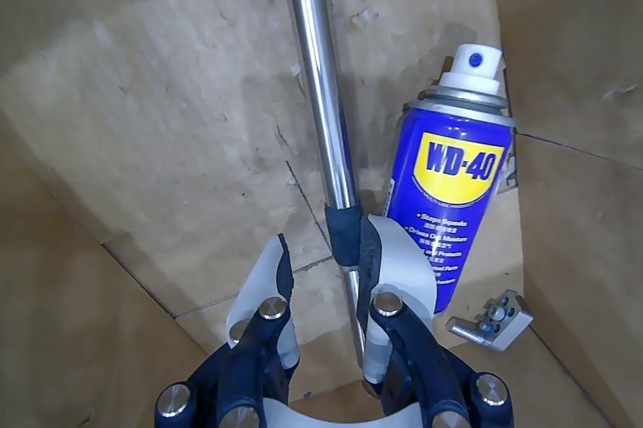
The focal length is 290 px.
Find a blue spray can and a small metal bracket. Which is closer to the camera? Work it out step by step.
Blue spray can: at (456, 130), depth ≈ 10.3 cm
Small metal bracket: at (504, 319), depth ≈ 18.3 cm
Compare the depths: 10.3 < 18.3
Closer: blue spray can
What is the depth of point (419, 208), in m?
0.118
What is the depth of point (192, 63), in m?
0.120
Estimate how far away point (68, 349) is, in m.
0.118
